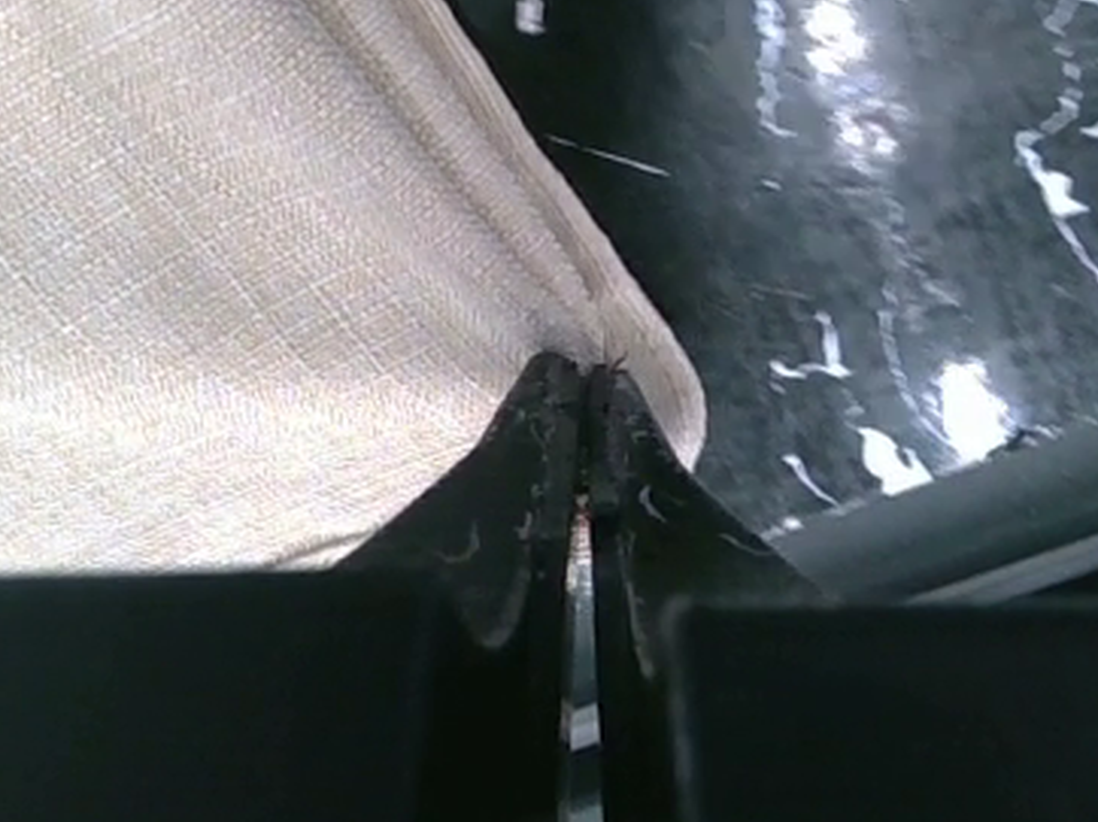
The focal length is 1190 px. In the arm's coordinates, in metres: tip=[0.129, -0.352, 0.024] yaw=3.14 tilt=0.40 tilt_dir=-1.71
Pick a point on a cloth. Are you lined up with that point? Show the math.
Cloth: pixel (101, 222)
Spot straight below the gripper: (590, 359)
Offset right in the picture ≈ -0.060 m
Offset up in the picture ≈ 0.021 m
Picture right, in the arm's axes = (cos(yaw), sin(yaw)) = (cos(3.14), sin(3.14)) = (-1.000, 0.002)
Picture up, in the arm's axes = (-sin(yaw), cos(yaw)) = (-0.002, -1.000)
Move = offset right × picture right + offset up × picture up = -0.060 × (-1.000, 0.002) + 0.021 × (-0.002, -1.000) = (0.060, -0.021) m
New position = tip + move = (0.129, -0.352) + (0.060, -0.021) = (0.189, -0.373) m
Length of the move = √(0.060² + (-0.021)²) = 0.064 m
Lined up (within 0.02 m)? 0.064 ≥ 0.02, so no
